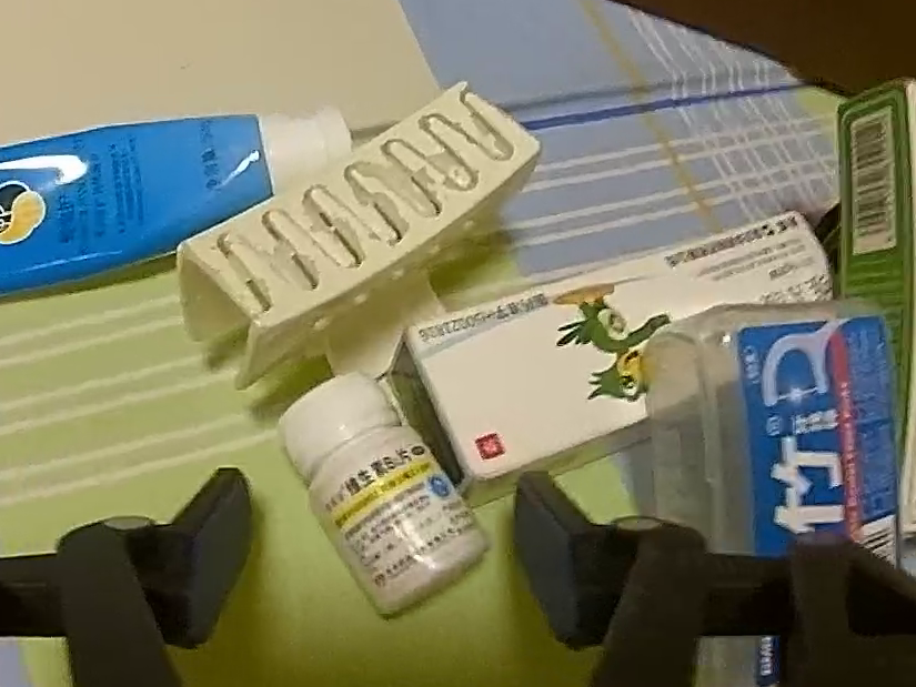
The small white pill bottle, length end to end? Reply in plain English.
around 49 millimetres
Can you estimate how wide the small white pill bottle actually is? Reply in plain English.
Something like 27 millimetres.
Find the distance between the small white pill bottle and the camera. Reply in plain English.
It's 161 millimetres away.
